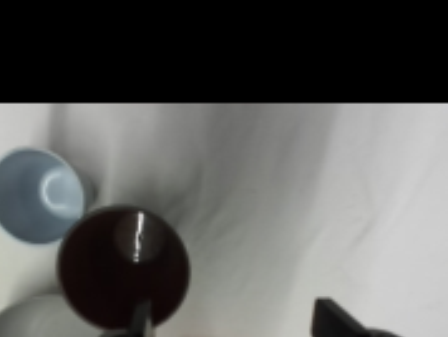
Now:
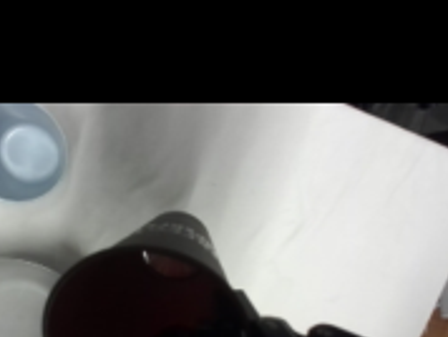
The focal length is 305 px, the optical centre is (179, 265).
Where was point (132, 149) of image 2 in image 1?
[160, 169]
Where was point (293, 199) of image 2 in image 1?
[358, 192]
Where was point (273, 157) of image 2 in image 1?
[324, 147]
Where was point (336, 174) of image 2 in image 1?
[415, 153]
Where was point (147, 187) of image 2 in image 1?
[181, 205]
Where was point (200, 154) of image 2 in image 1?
[234, 161]
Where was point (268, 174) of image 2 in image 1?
[320, 169]
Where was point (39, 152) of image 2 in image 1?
[73, 188]
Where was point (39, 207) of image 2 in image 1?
hidden
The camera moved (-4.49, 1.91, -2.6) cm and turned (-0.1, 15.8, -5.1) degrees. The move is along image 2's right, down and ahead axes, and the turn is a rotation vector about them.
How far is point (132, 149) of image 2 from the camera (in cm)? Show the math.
Match in image 1: (160, 169)
Lens distortion: small
With the camera's turn undone = (160, 169) rotated by (0.1, -15.8, 5.1) degrees = (81, 158)
Disparity in x = 81 - 132 = -51 px
Pixels from centre = 81 - 179 = -98 px
Depth = (focal length * move right - pixels from centre * move ahead) / disparity = (305 * (-4.49) - (-98) * (-2.6)) / (-51) = (-1369.45 - 254.8) / (-51) = -1624.25 / (-51) = 31.8 cm
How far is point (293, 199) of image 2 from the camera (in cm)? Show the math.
Match in image 1: (358, 192)
Lens distortion: small
With the camera's turn undone = (358, 192) rotated by (0.1, -15.8, 5.1) degrees = (264, 210)
Disparity in x = 264 - 293 = -29 px
Pixels from centre = 264 - 179 = 85 px
Depth = (focal length * move right - pixels from centre * move ahead) / disparity = (305 * (-4.49) - 85 * (-2.6)) / (-29) = (-1369.45 - (-221)) / (-29) = -1148.45 / (-29) = 39.6 cm
